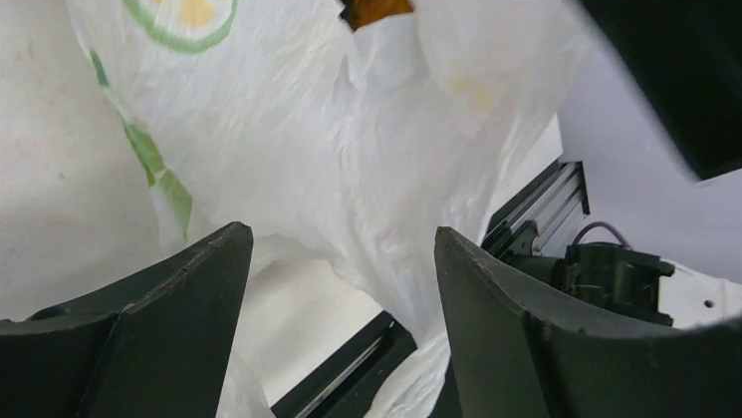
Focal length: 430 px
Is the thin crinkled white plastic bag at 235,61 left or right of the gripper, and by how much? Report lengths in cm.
4.0cm left, approximately.
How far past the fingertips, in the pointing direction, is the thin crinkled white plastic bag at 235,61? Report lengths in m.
Roughly 0.056m.
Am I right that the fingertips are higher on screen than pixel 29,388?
Yes.
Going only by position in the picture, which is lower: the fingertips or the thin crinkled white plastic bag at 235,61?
In the picture, the fingertips appear lower than the thin crinkled white plastic bag at 235,61.
